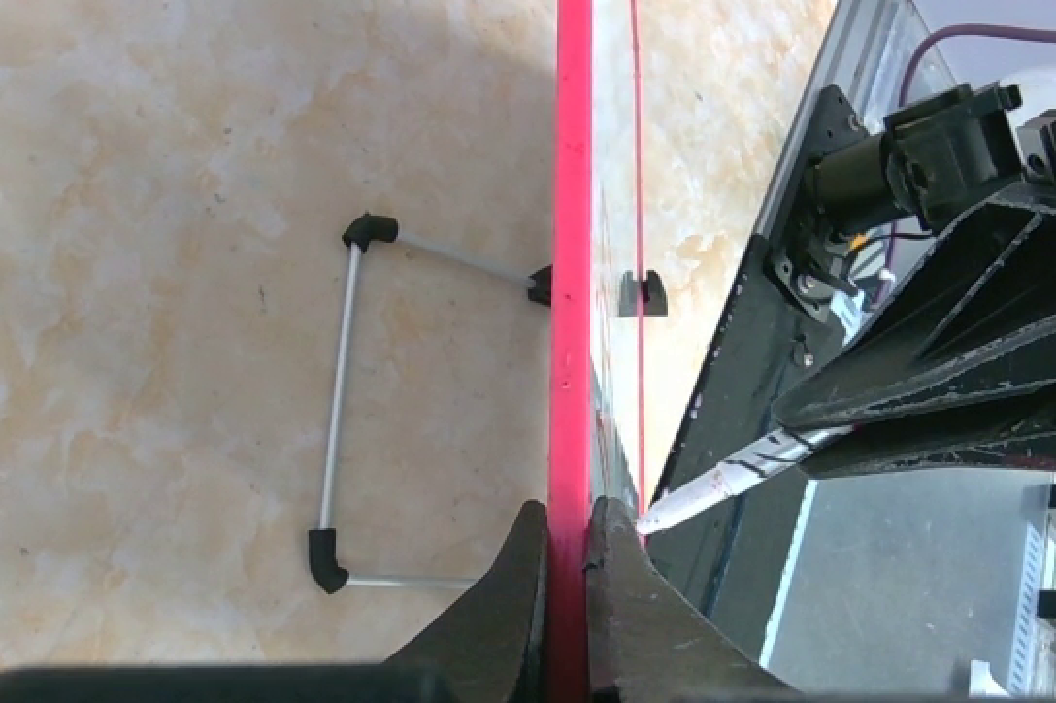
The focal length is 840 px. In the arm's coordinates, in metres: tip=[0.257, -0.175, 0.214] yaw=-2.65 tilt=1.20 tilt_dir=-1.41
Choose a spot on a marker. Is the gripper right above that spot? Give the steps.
Marker: pixel (785, 445)
Spot straight below the gripper: (214, 553)
Error right in the picture ≈ 0.088 m
Error up in the picture ≈ 0.026 m
Picture right, in the arm's axes = (cos(yaw), sin(yaw)) = (cos(-2.65), sin(-2.65)) = (-0.882, -0.472)
Picture up, in the arm's axes = (-sin(yaw), cos(yaw)) = (0.472, -0.882)
Move = error right · picture right + error up · picture up = 0.088 · (-0.882, -0.472) + 0.026 · (0.472, -0.882) = (-0.065, -0.064) m
Goal = tip + move = (0.257, -0.175) + (-0.065, -0.064) = (0.192, -0.239) m
Distance to move = √((-0.065)² + (-0.064)²) = 0.091 m
Lined up (within 0.02 m)? 0.091 ≥ 0.02, so no
